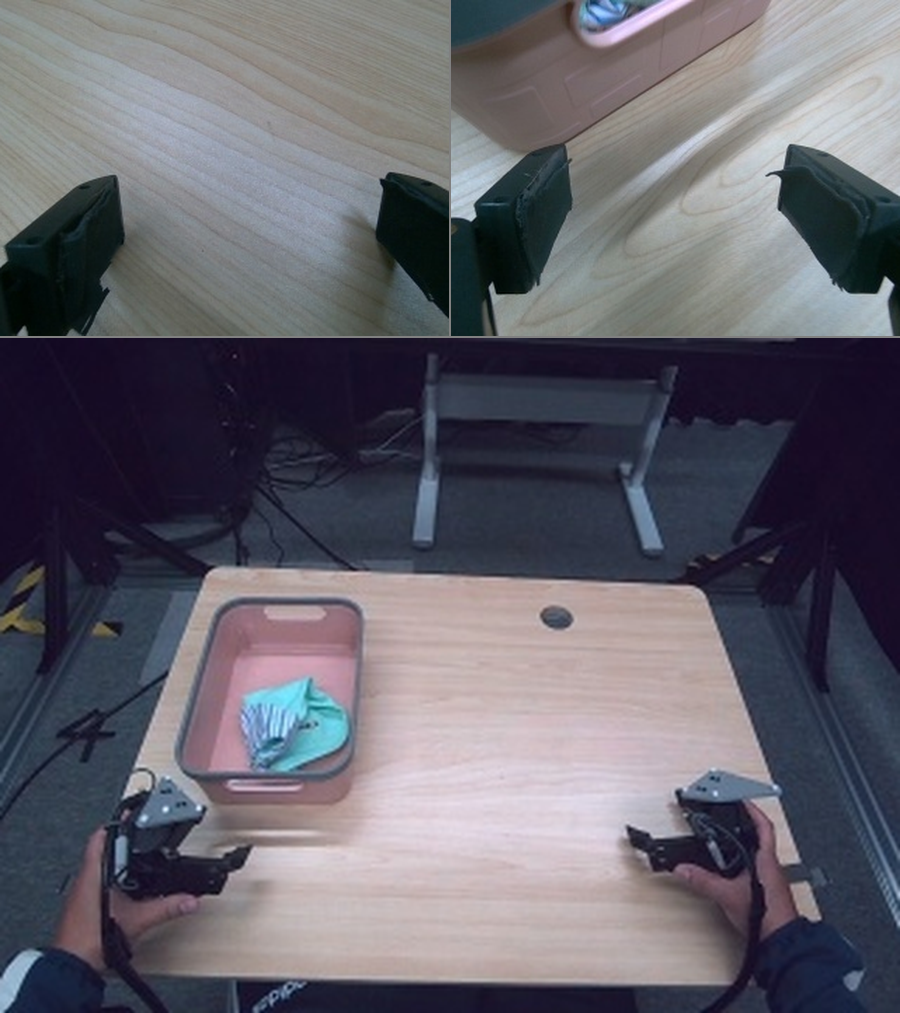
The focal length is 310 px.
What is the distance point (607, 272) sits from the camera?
0.121 m

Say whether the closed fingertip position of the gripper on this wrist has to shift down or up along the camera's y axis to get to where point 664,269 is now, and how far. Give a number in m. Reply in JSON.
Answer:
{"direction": "down", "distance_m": 0.039}

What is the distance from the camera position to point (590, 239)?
0.410 ft

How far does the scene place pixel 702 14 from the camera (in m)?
0.128

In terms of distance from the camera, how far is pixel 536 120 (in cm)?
11.2

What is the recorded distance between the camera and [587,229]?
0.416 ft

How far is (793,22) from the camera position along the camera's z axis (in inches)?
6.96

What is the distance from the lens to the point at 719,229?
0.131 meters

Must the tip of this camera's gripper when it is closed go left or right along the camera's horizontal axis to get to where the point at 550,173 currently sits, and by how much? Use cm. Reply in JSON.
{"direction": "left", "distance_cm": 3.9}

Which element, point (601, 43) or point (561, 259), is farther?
point (561, 259)

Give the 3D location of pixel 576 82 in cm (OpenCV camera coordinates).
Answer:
(-3.6, -3.1, 10.8)

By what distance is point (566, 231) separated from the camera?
0.125 m

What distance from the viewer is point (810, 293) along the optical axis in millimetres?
124

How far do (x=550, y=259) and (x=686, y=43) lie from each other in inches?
4.36

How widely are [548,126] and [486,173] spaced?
0.135ft

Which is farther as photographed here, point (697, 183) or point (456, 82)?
point (697, 183)

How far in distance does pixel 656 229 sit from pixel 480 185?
0.081m

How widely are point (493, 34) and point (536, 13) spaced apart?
0.036ft

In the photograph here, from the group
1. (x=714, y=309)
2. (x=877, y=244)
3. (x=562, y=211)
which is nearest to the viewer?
(x=877, y=244)

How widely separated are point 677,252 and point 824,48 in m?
0.136

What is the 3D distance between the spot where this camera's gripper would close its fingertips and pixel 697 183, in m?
0.027

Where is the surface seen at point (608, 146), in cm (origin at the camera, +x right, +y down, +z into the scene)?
(-3.1, -1.0, 14.1)

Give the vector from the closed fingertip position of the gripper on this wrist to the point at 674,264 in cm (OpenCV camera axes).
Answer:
(-0.3, 3.7, 1.2)

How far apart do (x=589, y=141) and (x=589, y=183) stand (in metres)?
0.021

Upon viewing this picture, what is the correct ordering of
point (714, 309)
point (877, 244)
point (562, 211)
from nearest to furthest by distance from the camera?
point (877, 244)
point (562, 211)
point (714, 309)

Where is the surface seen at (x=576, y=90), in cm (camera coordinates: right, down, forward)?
(-3.7, -2.9, 11.2)

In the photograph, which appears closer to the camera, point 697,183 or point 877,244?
point 877,244
